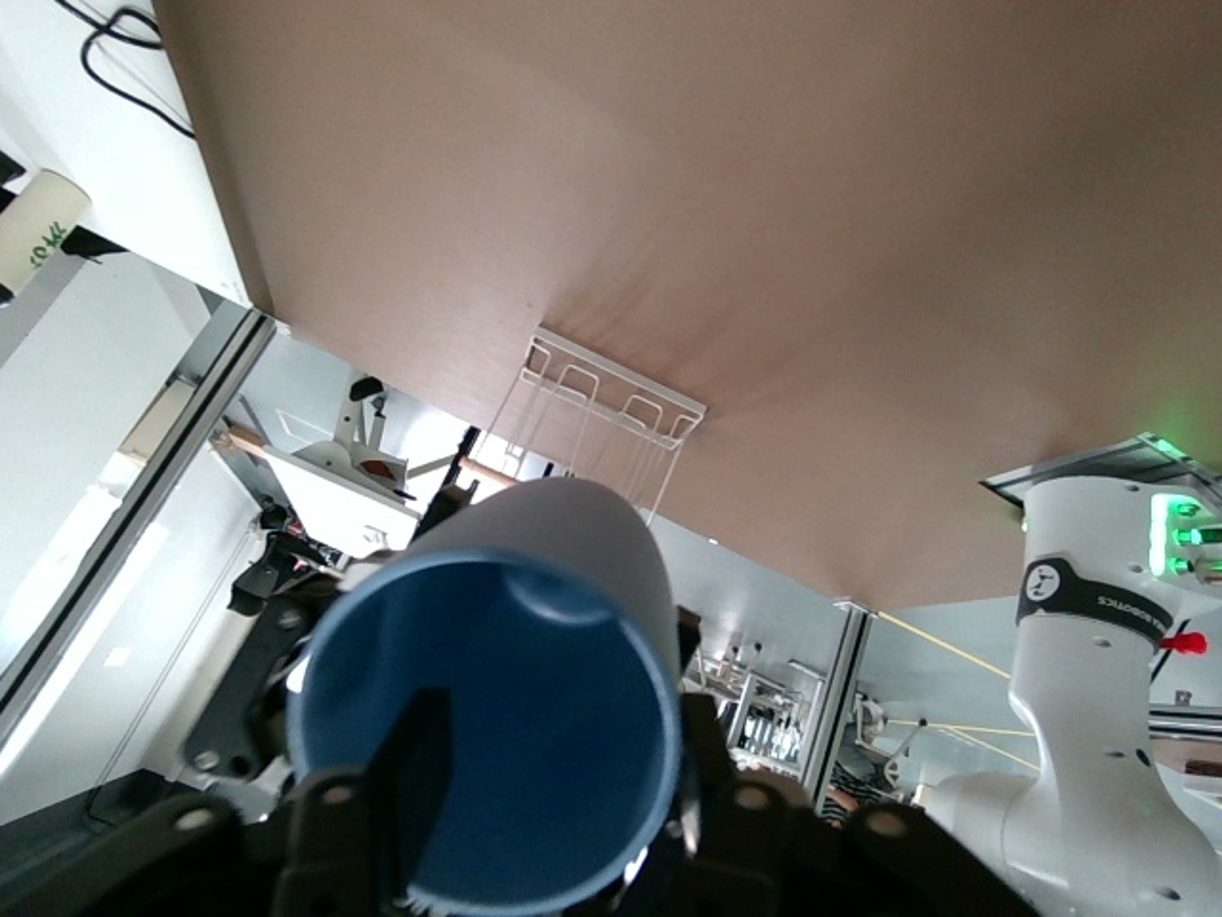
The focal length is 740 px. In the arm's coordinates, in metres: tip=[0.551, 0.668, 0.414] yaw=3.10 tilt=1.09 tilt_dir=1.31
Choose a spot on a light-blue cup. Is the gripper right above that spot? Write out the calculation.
Light-blue cup: at (527, 606)
Spot straight below the gripper: (632, 565)
Error right in the image: about -0.030 m
Error up in the image: about -0.061 m
Image right, in the arm's axes = (cos(yaw), sin(yaw)) = (cos(3.10), sin(3.10)) = (-0.999, 0.042)
Image up, in the arm's axes = (-sin(yaw), cos(yaw)) = (-0.042, -0.999)
Move = error right * image right + error up * image up = -0.030 * (-0.999, 0.042) + (-0.061) * (-0.042, -0.999) = (0.033, 0.060) m
Target = tip + move = (0.551, 0.668) + (0.033, 0.060) = (0.584, 0.728) m
Distance to move = sqrt(0.033^2 + 0.060^2) = 0.068 m
Lined up (within 0.02 m)? 0.068 >= 0.02, so no
